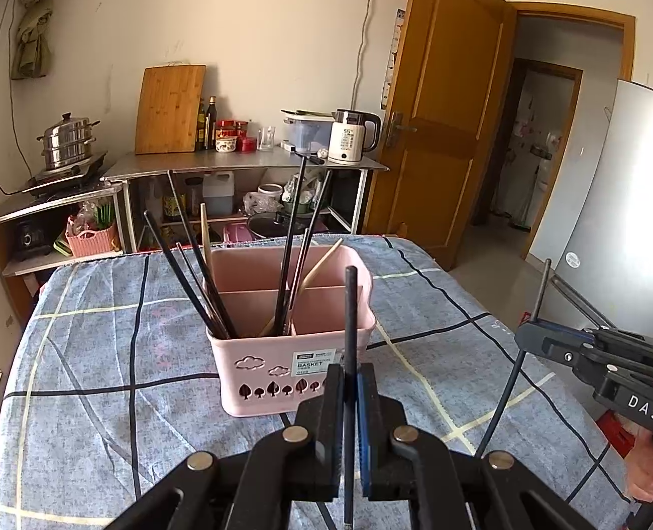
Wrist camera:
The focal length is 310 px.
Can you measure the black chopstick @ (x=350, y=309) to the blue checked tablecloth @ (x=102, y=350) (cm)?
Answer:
About 36.7 centimeters.
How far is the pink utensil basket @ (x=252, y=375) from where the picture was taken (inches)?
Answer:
About 10.2 inches.
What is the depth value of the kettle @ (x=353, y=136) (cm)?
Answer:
About 121.4 centimeters.
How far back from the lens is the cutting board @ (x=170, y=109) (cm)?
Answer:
About 118.3 centimeters.
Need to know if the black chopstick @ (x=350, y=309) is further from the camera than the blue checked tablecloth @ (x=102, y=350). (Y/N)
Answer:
N.
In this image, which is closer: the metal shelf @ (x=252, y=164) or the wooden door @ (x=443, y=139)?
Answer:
The metal shelf.
